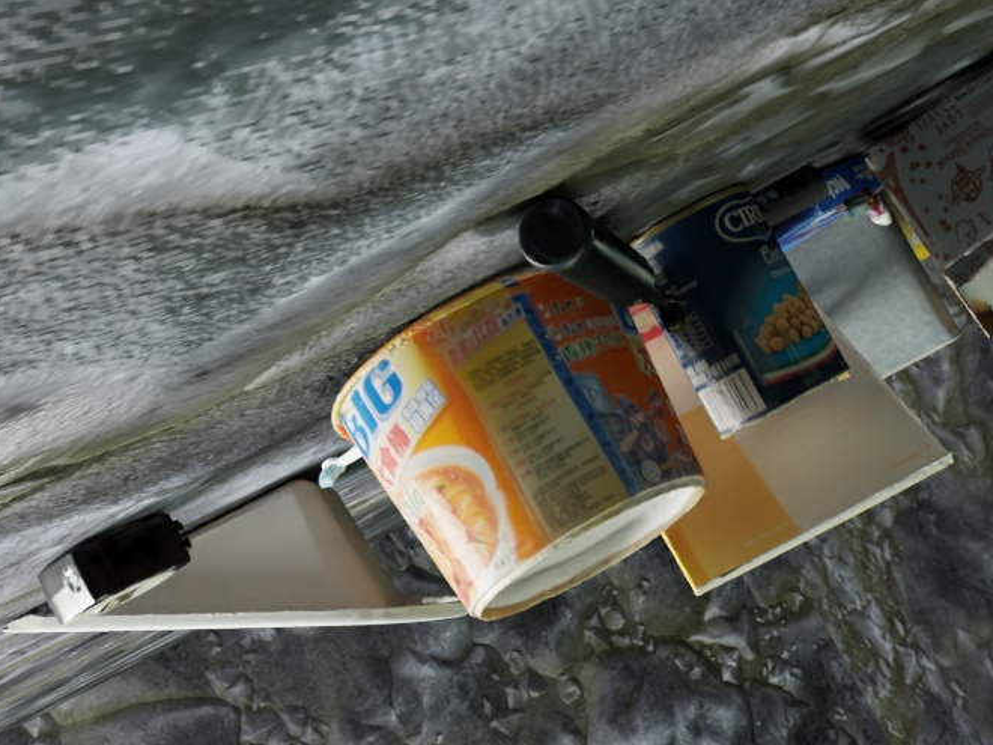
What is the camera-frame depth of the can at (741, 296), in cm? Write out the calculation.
Edge pixels: (678, 212), (788, 403)
True size parallel to the image plane ≈ 11.3 cm
Size in the image = √((788 − 678)² + (403 − 212)²) = 220 px
Focal length ≈ 1380 px
Depth = focal length × true size / size in the image = 1380 × 11.3 / 220 = 70.9 cm
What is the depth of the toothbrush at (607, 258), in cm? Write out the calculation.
Edge pixels: (519, 221), (679, 305)
True size parallel to the image plane ≈ 7.5 cm
Size in the image = √((679 − 519)² + (305 − 221)²) = 181 px
Depth = focal length × true size / size in the image = 1380 × 7.5 / 181 = 57.2 cm
